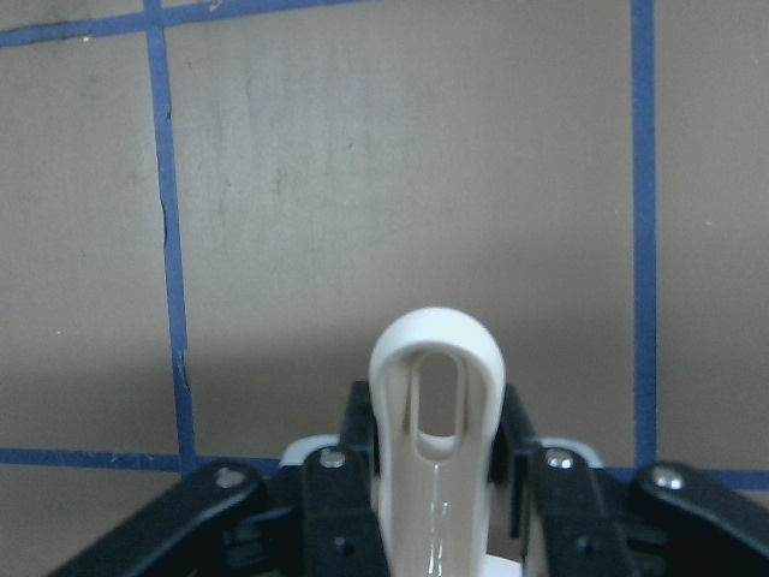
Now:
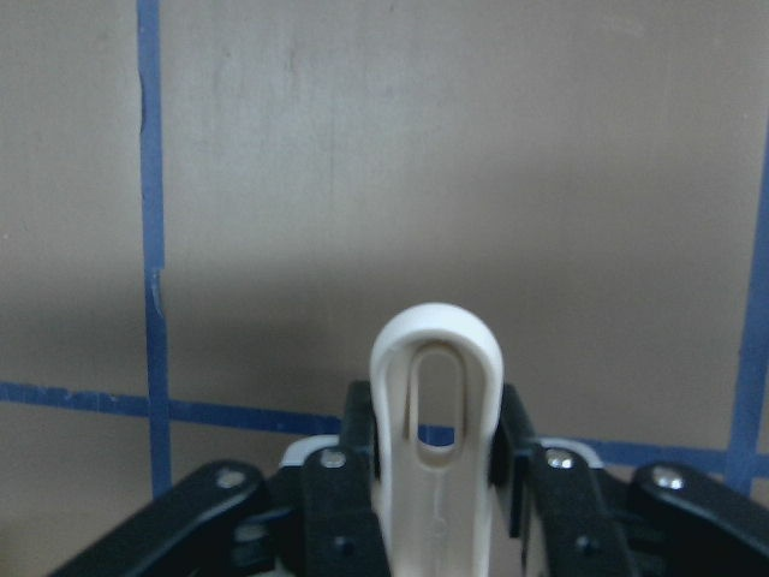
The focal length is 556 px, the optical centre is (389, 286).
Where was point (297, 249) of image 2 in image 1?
[291, 329]
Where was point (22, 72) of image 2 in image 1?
[68, 204]
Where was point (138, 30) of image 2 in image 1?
[159, 169]
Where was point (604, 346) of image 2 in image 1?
[531, 391]
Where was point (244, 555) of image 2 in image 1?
on the gripper
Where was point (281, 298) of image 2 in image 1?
[281, 369]
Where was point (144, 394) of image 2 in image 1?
[176, 453]
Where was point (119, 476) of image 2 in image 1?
hidden
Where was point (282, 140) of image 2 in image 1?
[274, 246]
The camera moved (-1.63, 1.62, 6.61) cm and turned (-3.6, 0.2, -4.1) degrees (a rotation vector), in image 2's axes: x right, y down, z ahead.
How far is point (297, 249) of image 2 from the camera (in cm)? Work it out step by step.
In image 1: (291, 329)
Lens distortion: small
With the camera's turn undone = (291, 329) rotated by (3.6, -0.2, 4.1) degrees = (288, 287)
Shift in y = 287 - 249 = 38 px
Pixels from centre = 287 - 286 = 1 px
Depth = (focal length × move down - pixels from centre × move ahead) / shift = (556 × 1.62 - 1 × 6.61) / 38 = (900.72 - 6.61) / 38 = 894.11 / 38 = 23.5 cm
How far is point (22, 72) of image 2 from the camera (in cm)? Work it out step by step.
In image 1: (68, 204)
Lens distortion: small
With the camera's turn undone = (68, 204) rotated by (3.6, -0.2, 4.1) degrees = (69, 144)
Shift in y = 144 - 72 = 72 px
Pixels from centre = 144 - 286 = -142 px
Depth = (focal length × move down - pixels from centre × move ahead) / shift = (556 × 1.62 - (-142) × 6.61) / 72 = (900.72 - (-938.62)) / 72 = 1839.34 / 72 = 25.5 cm
